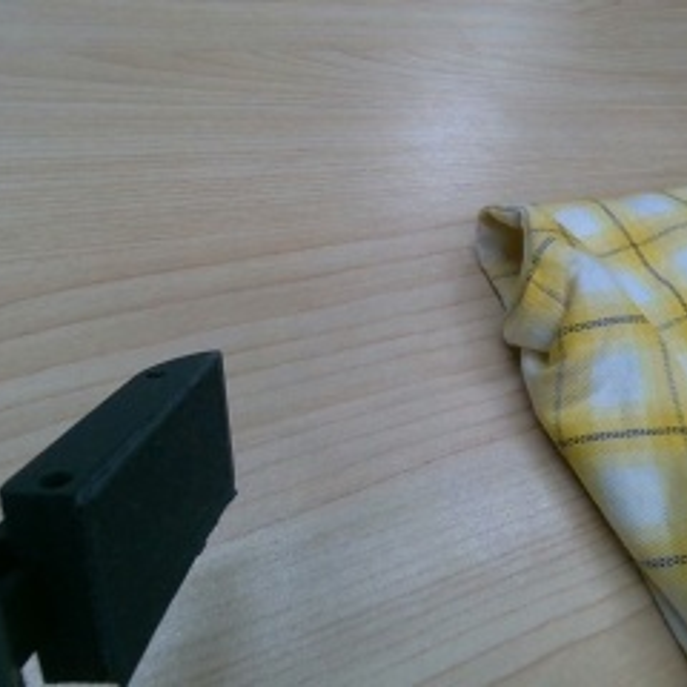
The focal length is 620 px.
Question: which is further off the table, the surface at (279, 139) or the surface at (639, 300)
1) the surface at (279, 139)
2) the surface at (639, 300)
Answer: 2

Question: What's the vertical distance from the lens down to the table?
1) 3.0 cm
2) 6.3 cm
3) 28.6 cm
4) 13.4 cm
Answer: 4

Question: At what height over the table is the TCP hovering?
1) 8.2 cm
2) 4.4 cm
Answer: 2

